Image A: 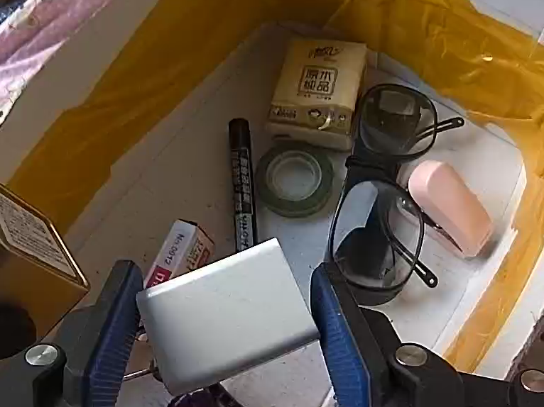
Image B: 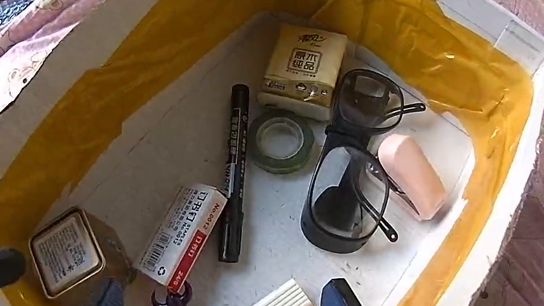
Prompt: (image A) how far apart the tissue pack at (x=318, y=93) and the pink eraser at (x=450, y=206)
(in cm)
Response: 10.7 cm

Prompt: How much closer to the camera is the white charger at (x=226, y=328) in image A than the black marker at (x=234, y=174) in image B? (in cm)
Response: 14.6 cm

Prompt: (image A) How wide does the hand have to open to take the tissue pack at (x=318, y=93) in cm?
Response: 5.3 cm

